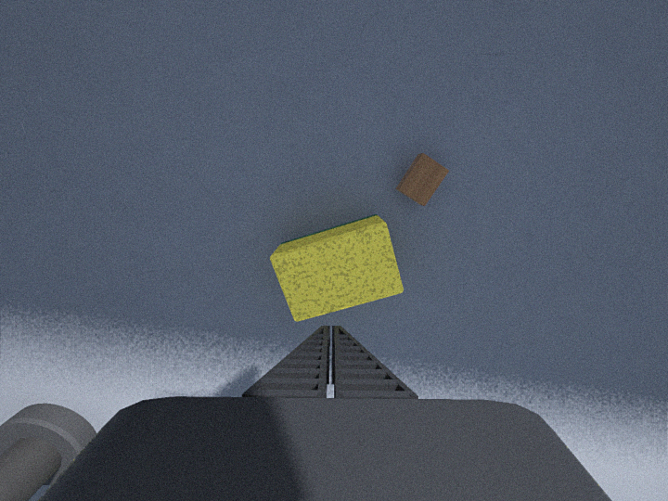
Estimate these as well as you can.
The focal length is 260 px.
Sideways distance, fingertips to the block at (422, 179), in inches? From here, 2.6 in to the right.
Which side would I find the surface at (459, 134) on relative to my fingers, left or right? Right, judging by the image.
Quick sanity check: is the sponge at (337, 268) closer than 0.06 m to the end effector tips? no
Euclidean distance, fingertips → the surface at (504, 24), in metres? I estimate 0.231 m.
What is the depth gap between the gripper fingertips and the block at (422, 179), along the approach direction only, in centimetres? That'd be 10.6 cm.
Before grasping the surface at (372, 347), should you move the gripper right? yes
